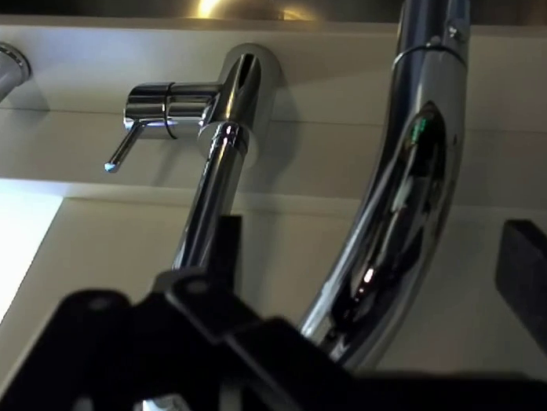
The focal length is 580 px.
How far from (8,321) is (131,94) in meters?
0.211

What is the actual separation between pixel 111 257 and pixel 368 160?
247 millimetres

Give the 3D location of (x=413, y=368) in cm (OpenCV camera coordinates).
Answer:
(10.3, 12.0, 43.1)

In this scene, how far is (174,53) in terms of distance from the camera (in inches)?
20.78

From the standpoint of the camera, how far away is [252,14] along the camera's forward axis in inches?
22.28

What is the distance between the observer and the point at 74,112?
1.923ft

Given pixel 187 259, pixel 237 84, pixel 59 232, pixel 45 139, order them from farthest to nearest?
pixel 45 139 → pixel 59 232 → pixel 237 84 → pixel 187 259

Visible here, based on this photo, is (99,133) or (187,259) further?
(99,133)

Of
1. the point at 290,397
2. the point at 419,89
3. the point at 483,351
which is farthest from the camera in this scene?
the point at 483,351

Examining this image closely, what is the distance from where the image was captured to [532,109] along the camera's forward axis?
0.535 m

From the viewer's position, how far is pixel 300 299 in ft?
1.523

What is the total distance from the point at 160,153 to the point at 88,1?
0.192 metres

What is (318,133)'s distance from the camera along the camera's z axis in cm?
56.0

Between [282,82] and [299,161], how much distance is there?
76 millimetres

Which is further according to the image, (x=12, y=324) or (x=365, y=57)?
(x=365, y=57)

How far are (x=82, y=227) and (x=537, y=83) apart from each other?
0.428 metres

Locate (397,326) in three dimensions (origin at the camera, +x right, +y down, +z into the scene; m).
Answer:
(0.039, 0.038, 0.184)

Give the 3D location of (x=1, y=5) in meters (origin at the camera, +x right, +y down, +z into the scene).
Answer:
(-0.271, -0.199, 0.562)

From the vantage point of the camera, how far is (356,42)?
0.500 meters

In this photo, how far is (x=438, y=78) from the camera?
0.207 meters

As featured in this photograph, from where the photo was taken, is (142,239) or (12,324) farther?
(142,239)

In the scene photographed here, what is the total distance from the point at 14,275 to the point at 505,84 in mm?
559

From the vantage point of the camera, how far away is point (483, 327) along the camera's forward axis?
1.469 feet
